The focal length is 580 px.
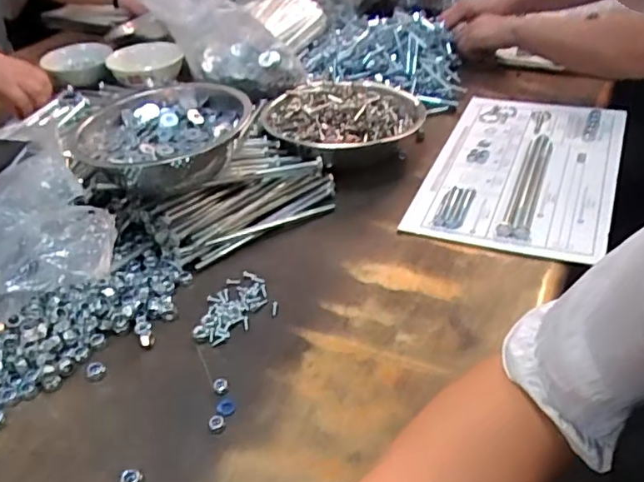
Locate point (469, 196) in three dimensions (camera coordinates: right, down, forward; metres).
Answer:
(0.188, -0.057, 0.752)

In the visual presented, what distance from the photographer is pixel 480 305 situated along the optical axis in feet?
1.98

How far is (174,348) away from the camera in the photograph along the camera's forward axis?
57.5 centimetres

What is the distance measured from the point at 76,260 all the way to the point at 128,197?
22.2cm

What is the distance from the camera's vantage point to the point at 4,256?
0.56 metres

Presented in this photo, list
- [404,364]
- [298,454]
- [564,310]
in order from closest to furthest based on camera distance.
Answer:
[564,310]
[298,454]
[404,364]

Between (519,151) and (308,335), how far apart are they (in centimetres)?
44.2

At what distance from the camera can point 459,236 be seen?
69.6 centimetres

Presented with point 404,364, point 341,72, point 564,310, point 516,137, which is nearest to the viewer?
point 564,310

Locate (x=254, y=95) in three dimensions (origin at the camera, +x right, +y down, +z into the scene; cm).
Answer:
(-10.4, -22.3, 89.4)

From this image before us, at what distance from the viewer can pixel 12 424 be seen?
505 mm

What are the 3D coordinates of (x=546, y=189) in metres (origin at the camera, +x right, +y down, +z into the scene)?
(0.285, -0.065, 0.753)

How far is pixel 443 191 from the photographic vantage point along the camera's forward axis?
0.77 m

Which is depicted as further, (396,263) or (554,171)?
(554,171)

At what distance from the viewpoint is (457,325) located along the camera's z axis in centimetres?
57.9

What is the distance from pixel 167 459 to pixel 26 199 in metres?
0.30

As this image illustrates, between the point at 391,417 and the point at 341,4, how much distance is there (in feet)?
3.52

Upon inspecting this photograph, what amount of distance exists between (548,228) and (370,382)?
305 millimetres

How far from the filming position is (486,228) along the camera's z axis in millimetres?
697

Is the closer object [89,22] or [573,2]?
[573,2]

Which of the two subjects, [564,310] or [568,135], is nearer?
[564,310]

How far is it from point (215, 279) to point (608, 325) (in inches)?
17.22

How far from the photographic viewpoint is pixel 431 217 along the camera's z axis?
720mm
